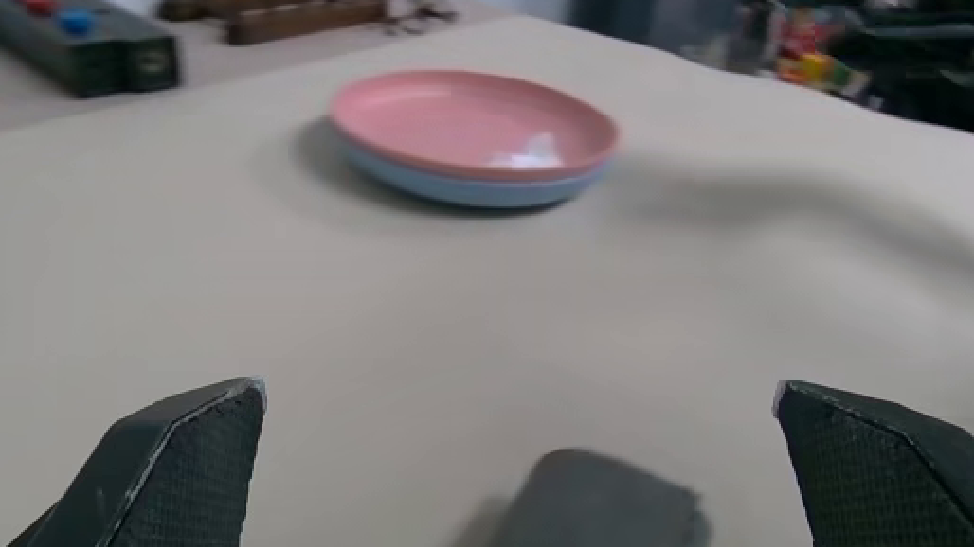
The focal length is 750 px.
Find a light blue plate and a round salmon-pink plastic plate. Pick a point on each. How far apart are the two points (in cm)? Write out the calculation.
Light blue plate: pixel (448, 190), depth: about 42.1 cm
Round salmon-pink plastic plate: pixel (541, 137), depth: about 52.9 cm
Gap in the image plane: about 8.7 cm
Depth gap = 52.9 - 42.1 = 10.8 cm
Total distance = sqrt(gap in the image plane^2 + depth gap^2) = sqrt(8.7^2 + 10.8^2) = 13.9 cm
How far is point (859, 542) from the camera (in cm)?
8.3
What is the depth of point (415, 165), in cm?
41.4
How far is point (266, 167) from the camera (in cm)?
46.4
